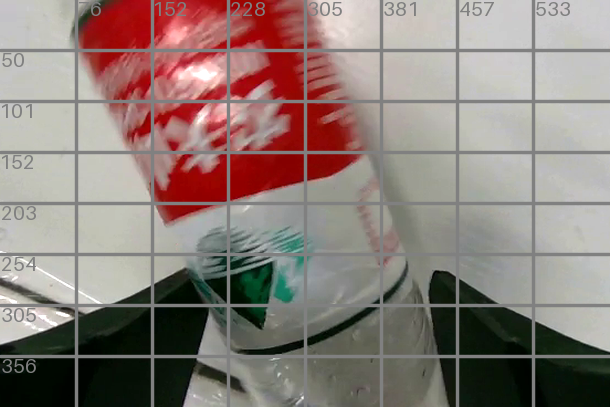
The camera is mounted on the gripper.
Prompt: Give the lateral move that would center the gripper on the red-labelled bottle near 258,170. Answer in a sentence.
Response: The side-to-side move that centers the gripper on the red-labelled bottle near 258,170 is 1.2 centimeters left.

